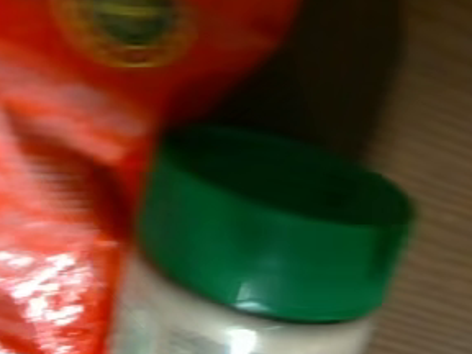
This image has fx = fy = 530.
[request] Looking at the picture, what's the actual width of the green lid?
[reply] About 2.3 inches.
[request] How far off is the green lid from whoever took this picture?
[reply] About 4.3 inches.
